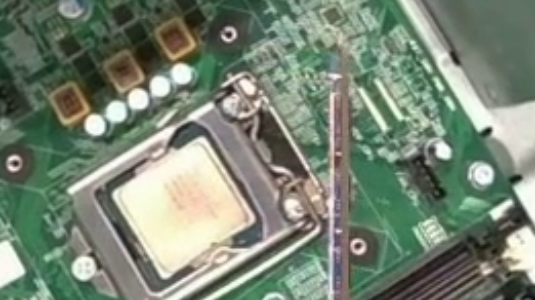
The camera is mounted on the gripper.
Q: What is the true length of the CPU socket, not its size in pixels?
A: around 6.8 cm
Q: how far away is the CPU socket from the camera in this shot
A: around 23.8 cm
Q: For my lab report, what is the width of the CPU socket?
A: around 4.6 cm
